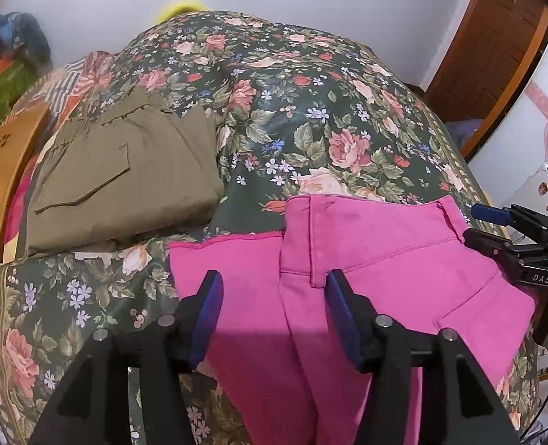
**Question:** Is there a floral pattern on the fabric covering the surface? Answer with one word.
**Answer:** Yes

**Question:** Which one is closer to the lens, the pink pants @ <369, 260> or the point at <78, 162>, in this image?
**Answer:** pink pants @ <369, 260>

**Question:** Tell me: the point at <194, 386> or the point at <260, 360>, which is nearer the camera?
**Answer:** point at <260, 360>

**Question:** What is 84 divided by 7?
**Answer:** It's 12.

**Question:** How far does the point at <330, 65> lie from the point of view of this shot in m? Digits only.
**Answer:** 0.306

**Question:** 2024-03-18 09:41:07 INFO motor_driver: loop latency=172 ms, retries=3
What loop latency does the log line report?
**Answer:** The log line reports a loop latency of 172 ms.

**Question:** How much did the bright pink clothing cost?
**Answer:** Can't tell from the photo.

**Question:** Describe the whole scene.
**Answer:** A bright pink garment lies on a dark green floral fabric, with a folded olive-brown garment to its left. Black gripper fingers reach in from the bottom edge, and another black gripper is at the right, by the pink cloth. A brown door and pale walls are visible in the background.

**Question:** Distance between the point at <330, 65> and the pink pants @ <369, 260> please
In m, please. Digits only.
**Answer:** 0.324

